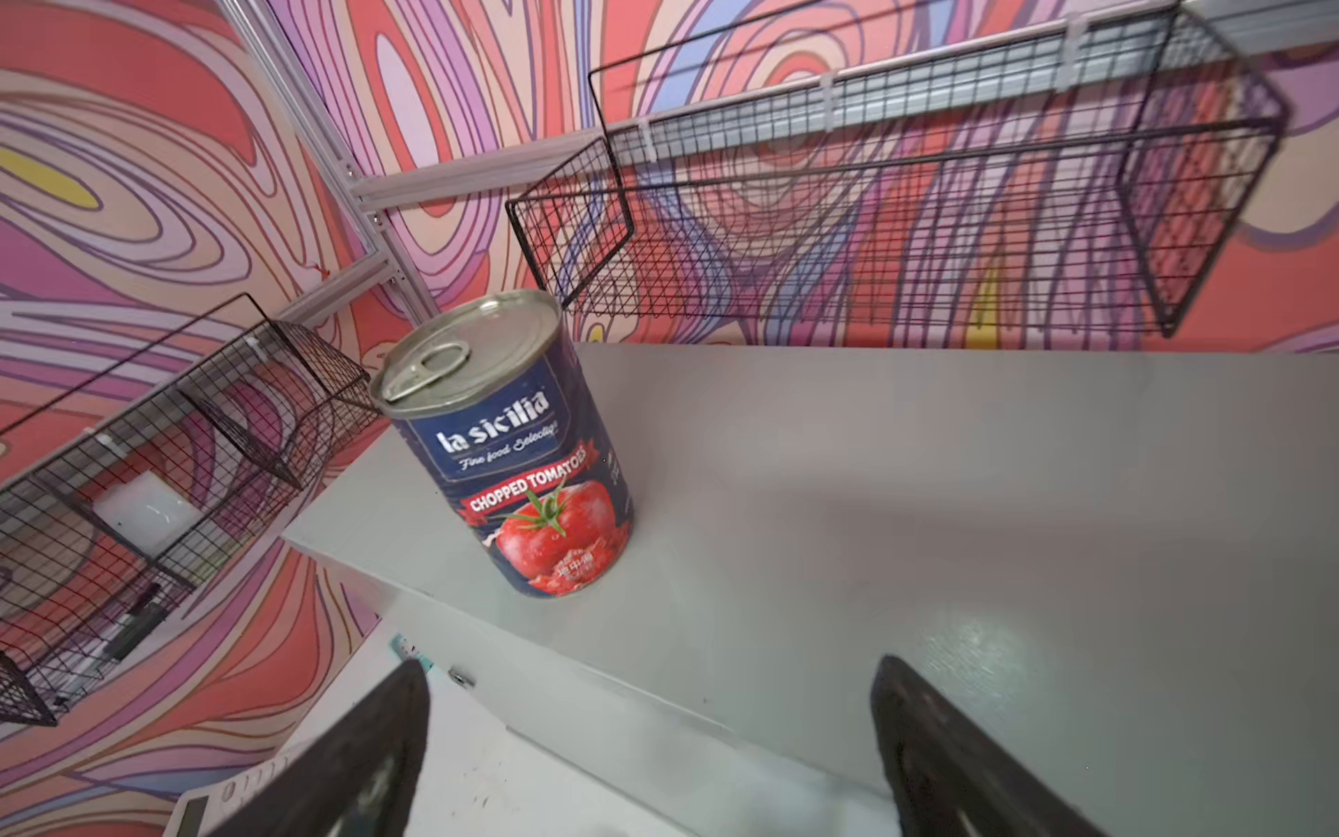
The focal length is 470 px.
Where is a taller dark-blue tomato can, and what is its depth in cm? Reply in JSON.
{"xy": [481, 390], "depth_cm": 15.2}
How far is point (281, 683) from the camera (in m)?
0.648
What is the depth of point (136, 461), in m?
0.486
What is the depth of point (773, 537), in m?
0.205
